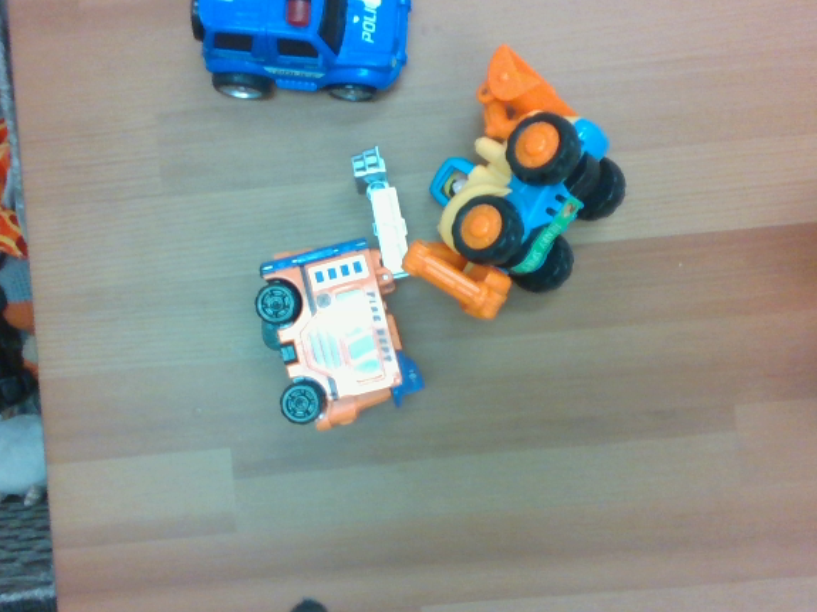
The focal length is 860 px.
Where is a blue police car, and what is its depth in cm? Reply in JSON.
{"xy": [300, 33], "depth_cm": 31.9}
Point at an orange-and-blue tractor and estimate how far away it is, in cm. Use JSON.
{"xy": [526, 206], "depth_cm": 30.9}
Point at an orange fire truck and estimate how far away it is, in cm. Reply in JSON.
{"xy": [336, 341], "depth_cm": 33.7}
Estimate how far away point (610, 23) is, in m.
0.367
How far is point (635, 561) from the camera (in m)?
0.361
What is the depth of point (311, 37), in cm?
32.0
